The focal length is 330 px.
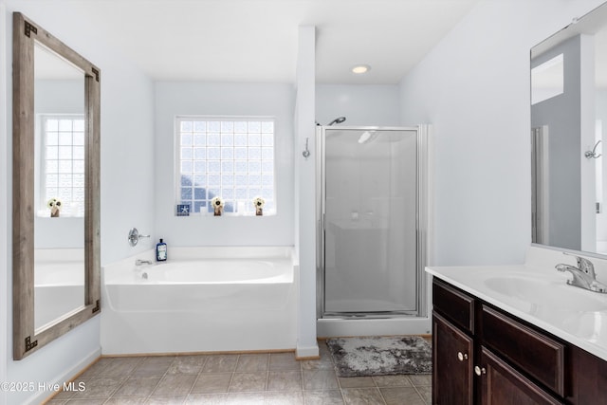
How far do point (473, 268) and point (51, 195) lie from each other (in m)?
2.41

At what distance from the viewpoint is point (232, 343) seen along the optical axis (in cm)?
258

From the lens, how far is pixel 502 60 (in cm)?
192

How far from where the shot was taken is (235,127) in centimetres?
374

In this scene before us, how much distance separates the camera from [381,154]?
2.90m

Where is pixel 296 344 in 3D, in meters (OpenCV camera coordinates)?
(-0.06, 1.11, 2.58)

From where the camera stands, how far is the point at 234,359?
8.14 ft

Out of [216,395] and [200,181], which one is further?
[200,181]

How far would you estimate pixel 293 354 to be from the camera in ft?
8.41

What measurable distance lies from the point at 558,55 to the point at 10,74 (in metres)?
2.69

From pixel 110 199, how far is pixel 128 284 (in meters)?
0.69

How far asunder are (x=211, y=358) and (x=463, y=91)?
2.69 metres

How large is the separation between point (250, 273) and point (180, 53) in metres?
2.15

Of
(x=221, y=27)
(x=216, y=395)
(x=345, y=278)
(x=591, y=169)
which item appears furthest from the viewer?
(x=345, y=278)

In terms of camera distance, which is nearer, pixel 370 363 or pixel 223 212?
pixel 370 363

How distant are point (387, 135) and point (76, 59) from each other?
2375mm

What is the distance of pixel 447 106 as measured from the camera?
2.61 metres

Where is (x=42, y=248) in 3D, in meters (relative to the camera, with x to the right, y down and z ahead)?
(-1.50, 0.26, 1.90)

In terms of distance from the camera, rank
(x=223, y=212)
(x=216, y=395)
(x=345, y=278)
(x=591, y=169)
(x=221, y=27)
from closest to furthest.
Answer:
(x=591, y=169)
(x=216, y=395)
(x=221, y=27)
(x=345, y=278)
(x=223, y=212)

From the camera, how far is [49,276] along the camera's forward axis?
1.99 meters

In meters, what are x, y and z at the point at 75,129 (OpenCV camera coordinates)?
(-1.52, -0.49, 2.21)

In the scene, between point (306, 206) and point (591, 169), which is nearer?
point (591, 169)

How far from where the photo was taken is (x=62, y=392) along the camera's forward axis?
2.07m
